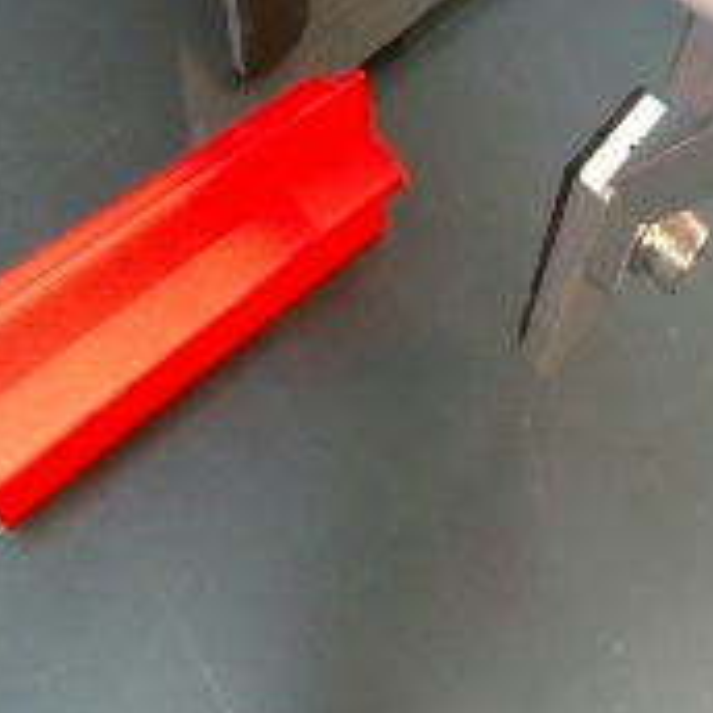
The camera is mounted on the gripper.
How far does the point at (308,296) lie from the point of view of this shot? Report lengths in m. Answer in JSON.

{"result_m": 0.161}

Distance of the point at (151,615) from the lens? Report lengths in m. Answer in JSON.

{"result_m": 0.128}

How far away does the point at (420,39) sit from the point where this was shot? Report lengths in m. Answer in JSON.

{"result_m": 0.203}

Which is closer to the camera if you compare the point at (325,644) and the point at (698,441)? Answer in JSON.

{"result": "point at (325,644)"}

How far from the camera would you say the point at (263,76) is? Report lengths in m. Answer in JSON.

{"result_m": 0.169}

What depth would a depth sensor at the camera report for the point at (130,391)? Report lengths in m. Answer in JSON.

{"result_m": 0.128}

